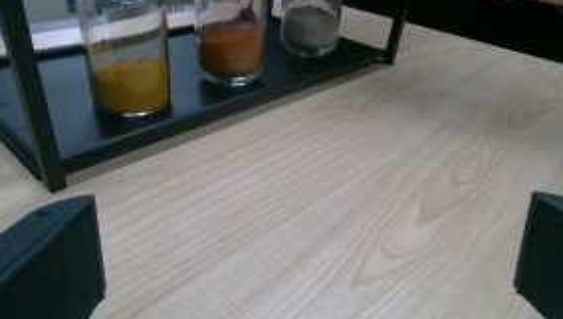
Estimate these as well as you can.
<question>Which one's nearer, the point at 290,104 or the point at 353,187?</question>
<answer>The point at 353,187.</answer>
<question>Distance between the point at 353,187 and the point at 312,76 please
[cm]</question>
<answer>17.8 centimetres.</answer>
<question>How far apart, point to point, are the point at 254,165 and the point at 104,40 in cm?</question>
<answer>14.9 centimetres.</answer>
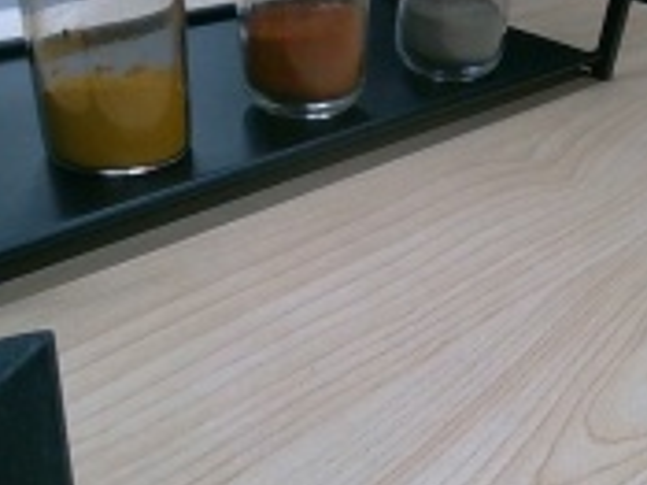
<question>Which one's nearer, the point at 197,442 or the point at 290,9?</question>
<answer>The point at 197,442.</answer>
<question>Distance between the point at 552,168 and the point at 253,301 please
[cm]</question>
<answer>20.5 centimetres.</answer>
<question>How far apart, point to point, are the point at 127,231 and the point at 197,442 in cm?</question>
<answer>12.9 centimetres.</answer>
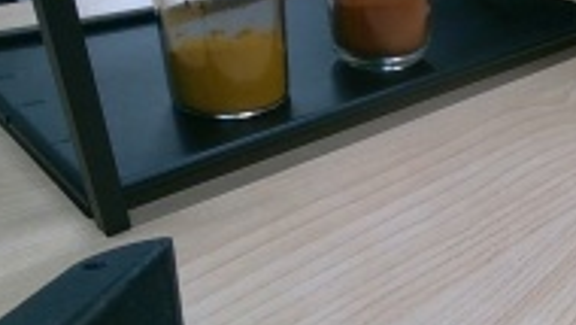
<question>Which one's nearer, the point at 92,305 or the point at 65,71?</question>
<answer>The point at 92,305.</answer>
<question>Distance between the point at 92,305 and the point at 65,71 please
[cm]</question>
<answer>20.5 centimetres.</answer>
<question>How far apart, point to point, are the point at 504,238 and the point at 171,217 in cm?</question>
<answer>15.6 centimetres.</answer>
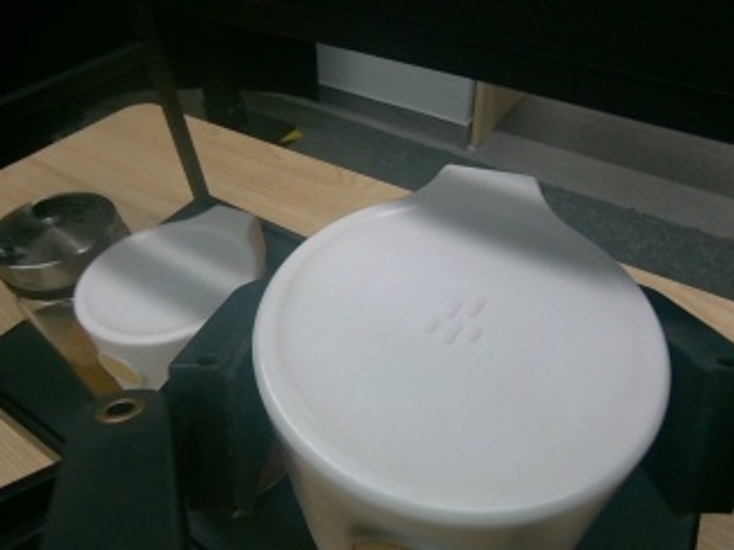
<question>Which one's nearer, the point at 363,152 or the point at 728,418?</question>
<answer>The point at 728,418.</answer>
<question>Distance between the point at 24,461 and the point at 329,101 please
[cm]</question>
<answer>179.7 centimetres.</answer>
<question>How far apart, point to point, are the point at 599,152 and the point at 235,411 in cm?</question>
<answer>183.4 centimetres.</answer>
